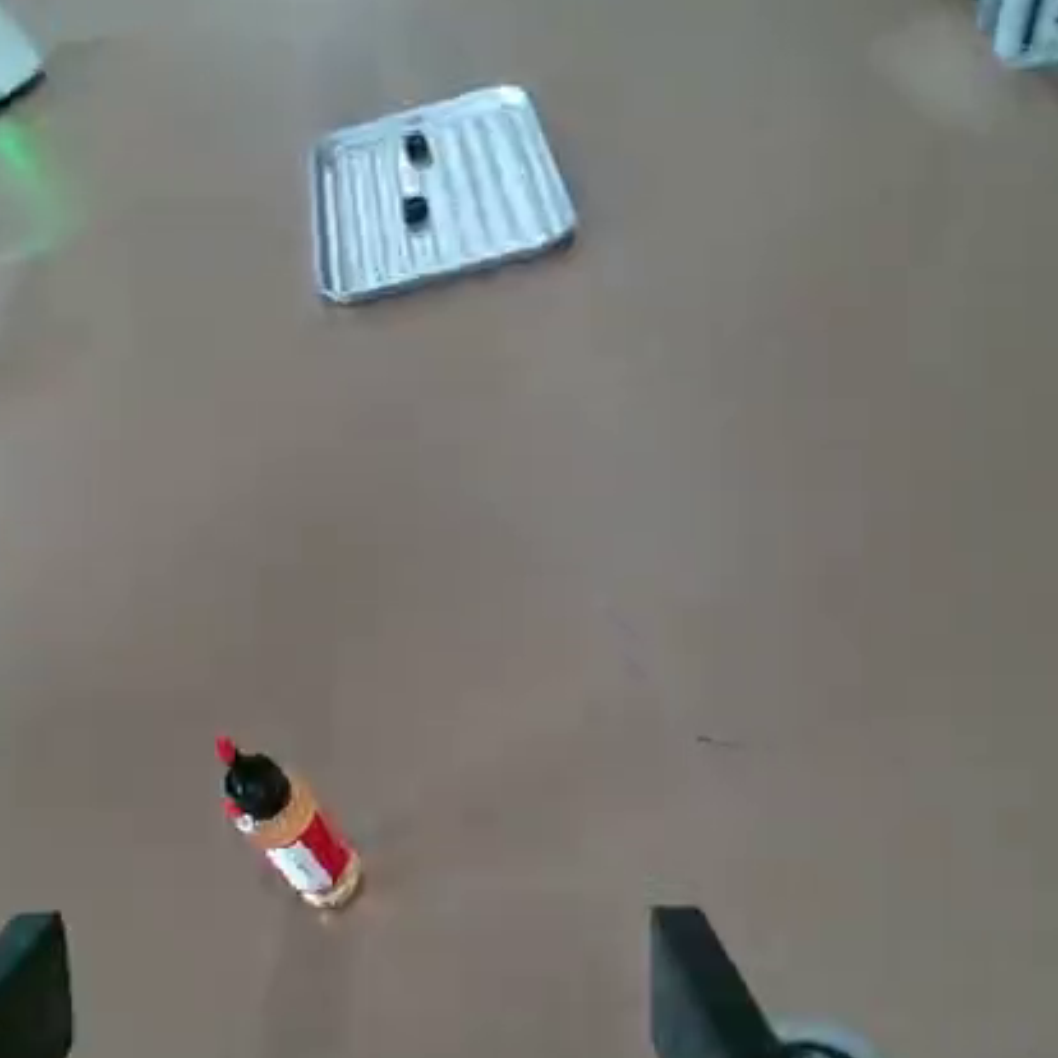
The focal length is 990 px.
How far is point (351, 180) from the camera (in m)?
0.851
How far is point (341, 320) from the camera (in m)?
0.736
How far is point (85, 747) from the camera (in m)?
0.546
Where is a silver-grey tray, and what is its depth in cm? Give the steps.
Location: (466, 154)
Opposite edges: (316, 222), (553, 160)
Apparent size = √((553 − 316)² + (222 − 160)²) = 245 px
Real size ≈ 19.8 cm
Depth = focal length × real size / apparent size = 990 × 19.8 / 245 = 80.0 cm
